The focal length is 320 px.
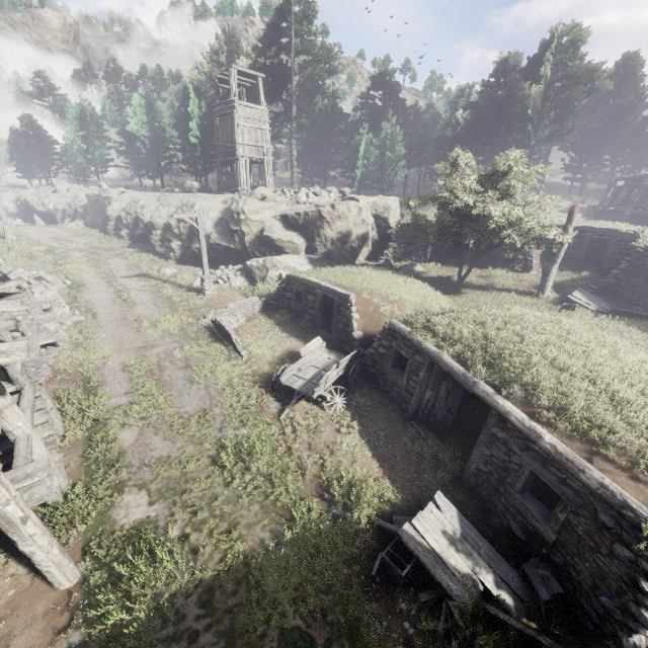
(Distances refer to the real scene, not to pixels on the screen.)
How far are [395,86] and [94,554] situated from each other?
44.0m

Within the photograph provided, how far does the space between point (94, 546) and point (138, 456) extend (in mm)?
2333

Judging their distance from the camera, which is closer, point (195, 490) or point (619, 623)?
point (619, 623)

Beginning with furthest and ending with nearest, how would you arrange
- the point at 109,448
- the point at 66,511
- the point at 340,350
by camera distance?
the point at 340,350 > the point at 109,448 > the point at 66,511

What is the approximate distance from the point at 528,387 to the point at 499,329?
2.75 metres

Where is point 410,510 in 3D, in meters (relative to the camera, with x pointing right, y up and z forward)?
(2.25, -4.86, 8.43)

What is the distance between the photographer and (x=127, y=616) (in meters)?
6.12

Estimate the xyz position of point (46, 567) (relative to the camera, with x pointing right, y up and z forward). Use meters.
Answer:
(-5.22, -4.58, 6.09)

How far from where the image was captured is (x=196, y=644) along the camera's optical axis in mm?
5836

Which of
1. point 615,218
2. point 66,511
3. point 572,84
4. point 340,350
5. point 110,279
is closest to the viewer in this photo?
point 66,511

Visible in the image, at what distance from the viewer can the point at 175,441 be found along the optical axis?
9.66m

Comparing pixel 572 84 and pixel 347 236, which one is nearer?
pixel 347 236

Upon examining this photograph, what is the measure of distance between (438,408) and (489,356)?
242 centimetres

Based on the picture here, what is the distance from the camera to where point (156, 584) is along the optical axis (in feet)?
20.6

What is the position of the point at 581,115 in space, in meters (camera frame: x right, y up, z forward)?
(32.91, 26.57, 41.38)

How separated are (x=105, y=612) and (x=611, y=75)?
6207 cm

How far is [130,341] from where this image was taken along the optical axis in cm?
1420

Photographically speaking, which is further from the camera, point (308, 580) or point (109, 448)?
point (109, 448)

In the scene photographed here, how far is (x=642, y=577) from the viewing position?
5586 millimetres

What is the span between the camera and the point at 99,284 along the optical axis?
19656 millimetres

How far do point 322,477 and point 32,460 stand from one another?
6.93 meters

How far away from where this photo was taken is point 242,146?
86.1 feet

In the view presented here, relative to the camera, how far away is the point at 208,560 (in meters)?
7.02
